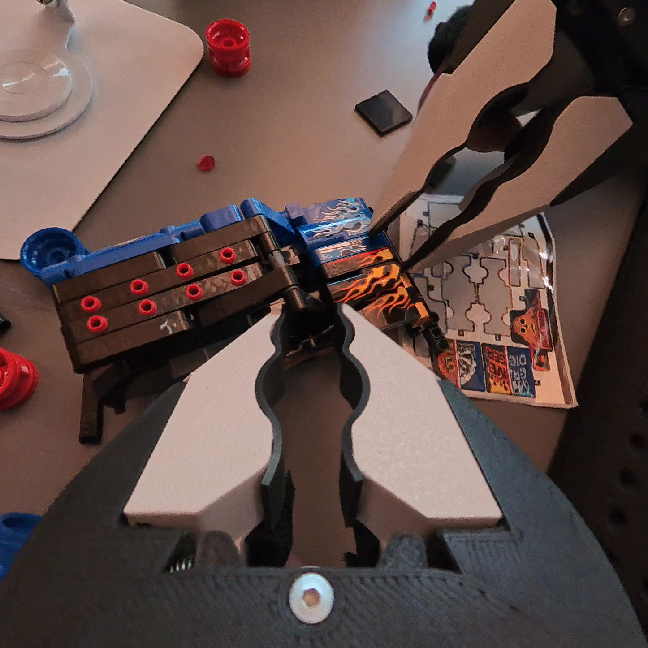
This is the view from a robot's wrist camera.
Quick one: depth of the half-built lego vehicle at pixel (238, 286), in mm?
~129 mm
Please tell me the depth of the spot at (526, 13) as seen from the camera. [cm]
~14.4 cm
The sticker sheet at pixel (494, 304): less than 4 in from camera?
nope
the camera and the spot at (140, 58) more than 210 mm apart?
yep
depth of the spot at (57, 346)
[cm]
~19.6 cm
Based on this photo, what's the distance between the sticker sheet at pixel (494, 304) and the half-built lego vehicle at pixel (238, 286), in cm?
~17.9 cm
